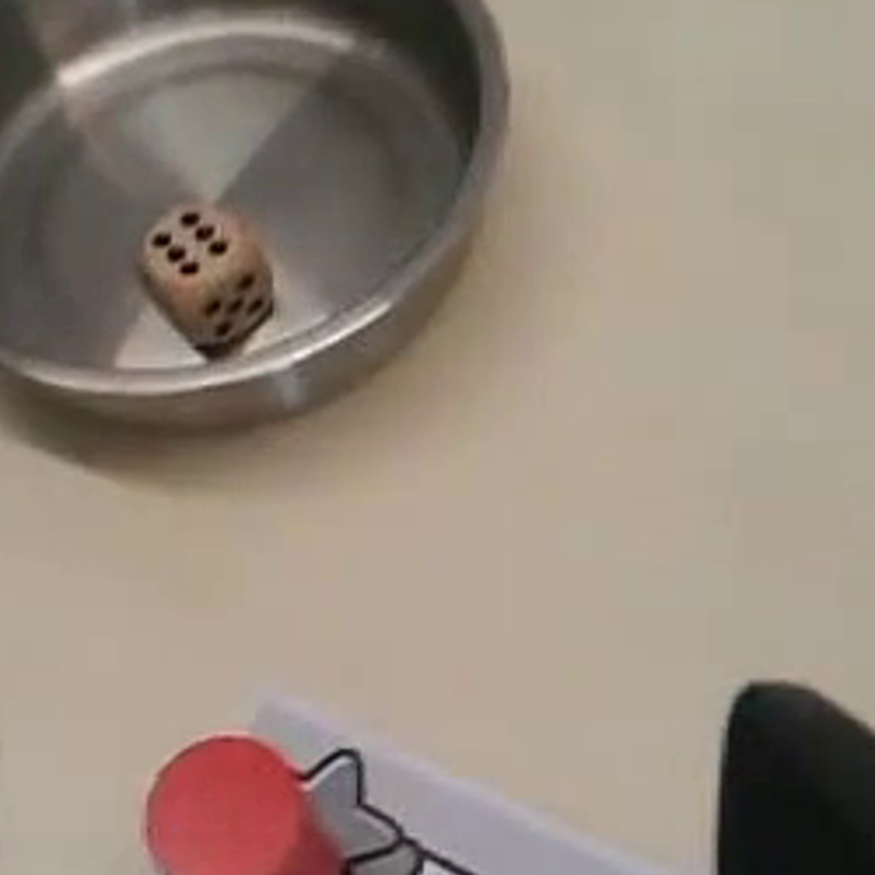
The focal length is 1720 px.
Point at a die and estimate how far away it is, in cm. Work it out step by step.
Pixel: (201, 260)
Edge pixels: (162, 217), (254, 328)
Span in pixels = √((254 - 162)² + (328 - 217)²) = 144 px
Actual span ≈ 3.9 cm
Distance = focal length × actual span / span in pixels = 1720 × 3.9 / 144 = 46.6 cm
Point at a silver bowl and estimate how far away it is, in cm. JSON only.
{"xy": [257, 50], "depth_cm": 53.6}
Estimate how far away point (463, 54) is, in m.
0.48
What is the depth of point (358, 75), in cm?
52.3
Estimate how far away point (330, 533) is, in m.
0.45
